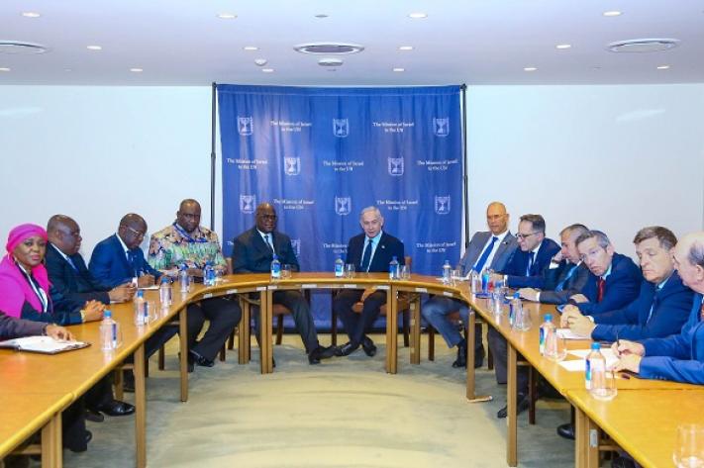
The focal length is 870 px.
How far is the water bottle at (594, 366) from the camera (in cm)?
339.6
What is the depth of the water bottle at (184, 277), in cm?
668.0
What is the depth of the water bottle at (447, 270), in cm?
734.8
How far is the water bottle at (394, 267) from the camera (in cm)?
756.6
